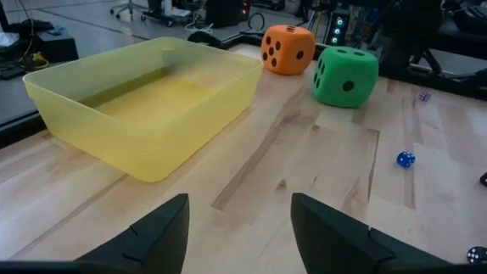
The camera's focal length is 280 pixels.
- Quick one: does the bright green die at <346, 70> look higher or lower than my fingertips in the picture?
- higher
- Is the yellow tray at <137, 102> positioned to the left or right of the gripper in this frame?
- left
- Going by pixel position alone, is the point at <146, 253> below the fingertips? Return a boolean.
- true
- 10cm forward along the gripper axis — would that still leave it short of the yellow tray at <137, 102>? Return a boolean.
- true
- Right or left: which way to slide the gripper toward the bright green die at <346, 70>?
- right
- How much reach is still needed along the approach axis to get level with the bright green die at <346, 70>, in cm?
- about 33.6cm
